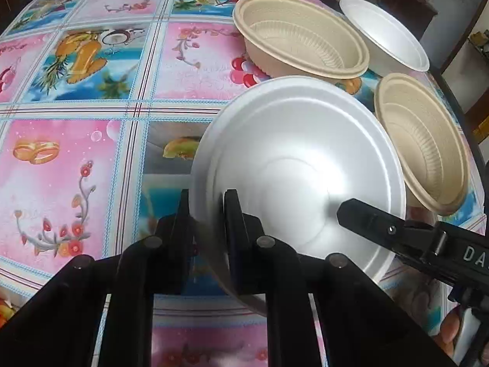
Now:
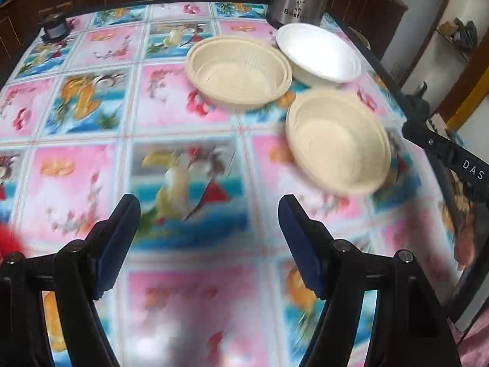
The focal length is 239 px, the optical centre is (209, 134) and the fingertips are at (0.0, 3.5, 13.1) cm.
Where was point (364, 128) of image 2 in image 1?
[440, 129]
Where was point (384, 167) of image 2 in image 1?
[462, 176]
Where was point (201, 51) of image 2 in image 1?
[252, 6]
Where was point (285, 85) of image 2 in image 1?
[363, 61]
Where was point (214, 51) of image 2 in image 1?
[268, 10]
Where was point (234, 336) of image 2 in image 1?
out of view
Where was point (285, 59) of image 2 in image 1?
[356, 32]
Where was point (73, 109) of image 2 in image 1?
[68, 69]
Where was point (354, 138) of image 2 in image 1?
[427, 139]
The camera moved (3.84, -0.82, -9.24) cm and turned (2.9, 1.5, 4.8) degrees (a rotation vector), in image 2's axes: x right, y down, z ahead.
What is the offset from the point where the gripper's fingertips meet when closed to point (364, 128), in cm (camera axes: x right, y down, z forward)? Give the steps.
In image 1: (440, 129)
Lens distortion: too large to triangulate
Estimated depth ≈ 26.3 cm
Right of the camera ≈ 20.1 cm
Down from the camera ≈ -0.8 cm
From the fingertips = (right, down, depth) − fingertips = (20.1, -0.8, 26.3) − (0.0, 3.5, 13.1) = (20.1, -4.3, 13.2) cm
Between the fingers? no
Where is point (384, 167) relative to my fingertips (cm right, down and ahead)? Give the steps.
In image 1: (462, 176)
Lens distortion: too large to triangulate
Estimated depth ≈ 21.8 cm
Right of the camera ≈ 20.1 cm
Down from the camera ≈ 3.7 cm
From the fingertips = (right, down, depth) − fingertips = (20.1, 3.7, 21.8) − (0.0, 3.5, 13.1) = (20.1, 0.2, 8.7) cm
Between the fingers? no
